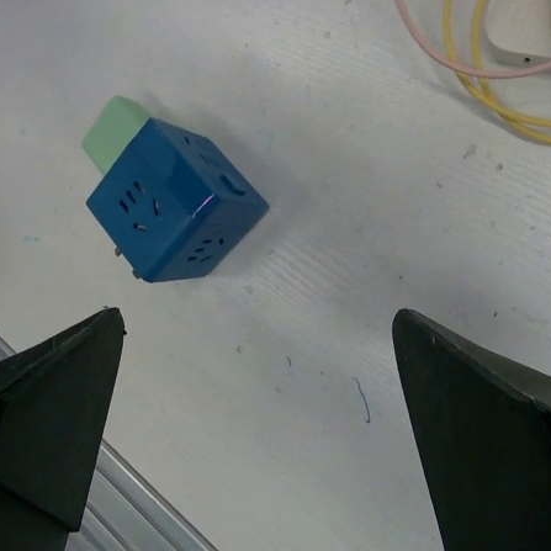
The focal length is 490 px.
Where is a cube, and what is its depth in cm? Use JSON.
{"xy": [176, 206], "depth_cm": 22.7}
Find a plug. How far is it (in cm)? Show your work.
Pixel: (114, 130)
Edge pixels: (91, 159), (135, 101)
Apparent size = √((135 − 91)² + (159 − 101)²) = 73 px
Physical size ≈ 4.2 cm
Distance = focal length × physical size ÷ apparent size = 490 × 4.2 ÷ 73 = 28.2 cm
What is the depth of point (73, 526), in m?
0.112
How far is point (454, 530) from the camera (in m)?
0.102
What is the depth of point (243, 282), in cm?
28.0
